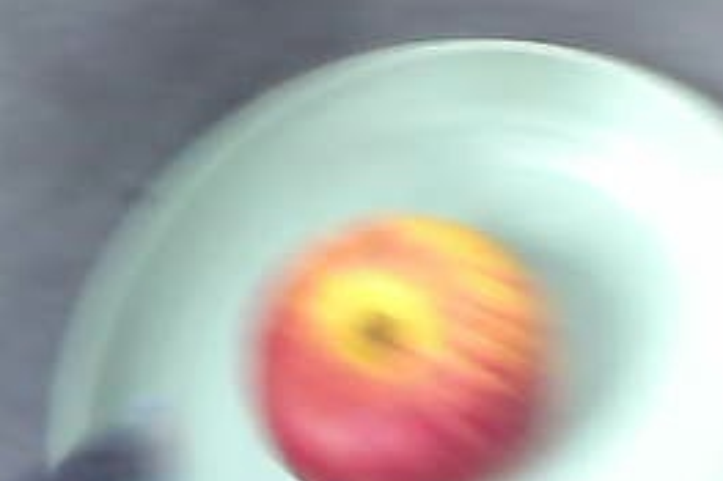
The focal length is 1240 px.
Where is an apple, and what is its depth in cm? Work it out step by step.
Position in the image: (402, 333)
Endpoints: (259, 361), (545, 361)
Apparent span = 545 - 259 = 286 px
True span ≈ 6.2 cm
Distance from the camera = focal length * true span / apparent span = 1240 * 6.2 / 286 = 26.9 cm
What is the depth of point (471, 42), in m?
0.331
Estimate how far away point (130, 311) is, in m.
0.324
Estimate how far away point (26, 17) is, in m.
0.379
